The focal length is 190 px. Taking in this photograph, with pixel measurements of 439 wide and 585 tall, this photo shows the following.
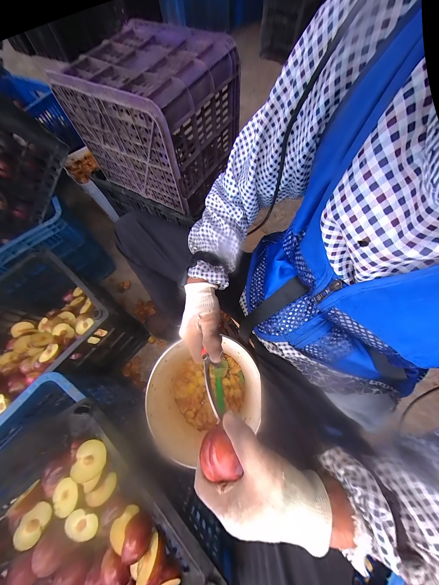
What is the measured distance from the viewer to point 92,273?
2.425ft

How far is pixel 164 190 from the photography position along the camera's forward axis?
56.3 cm

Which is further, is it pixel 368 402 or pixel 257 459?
pixel 368 402

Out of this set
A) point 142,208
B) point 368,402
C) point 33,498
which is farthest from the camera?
point 142,208

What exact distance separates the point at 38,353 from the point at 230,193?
664mm

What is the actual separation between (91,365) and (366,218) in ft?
2.223

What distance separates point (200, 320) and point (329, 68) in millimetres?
282

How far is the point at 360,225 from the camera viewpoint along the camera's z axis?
122 millimetres

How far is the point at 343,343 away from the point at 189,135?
0.556 meters

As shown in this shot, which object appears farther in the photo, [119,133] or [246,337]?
[119,133]

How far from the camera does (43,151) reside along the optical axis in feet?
1.738

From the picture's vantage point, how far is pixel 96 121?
1.532 feet

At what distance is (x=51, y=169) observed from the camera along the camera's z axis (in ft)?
1.845

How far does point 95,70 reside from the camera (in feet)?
1.490

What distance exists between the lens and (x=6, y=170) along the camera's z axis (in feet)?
1.658

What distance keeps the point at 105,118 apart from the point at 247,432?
2.210ft

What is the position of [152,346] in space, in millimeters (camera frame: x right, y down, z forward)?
(-253, 204, 729)

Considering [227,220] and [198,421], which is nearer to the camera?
[227,220]

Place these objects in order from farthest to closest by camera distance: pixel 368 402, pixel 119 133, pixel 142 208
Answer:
pixel 142 208 → pixel 119 133 → pixel 368 402

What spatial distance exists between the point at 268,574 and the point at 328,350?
284 mm

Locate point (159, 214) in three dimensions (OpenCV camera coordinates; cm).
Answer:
(-21.4, -27.6, 68.3)

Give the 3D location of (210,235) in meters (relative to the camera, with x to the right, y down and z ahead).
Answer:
(-0.015, -0.098, 0.331)

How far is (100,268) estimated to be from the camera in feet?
2.560
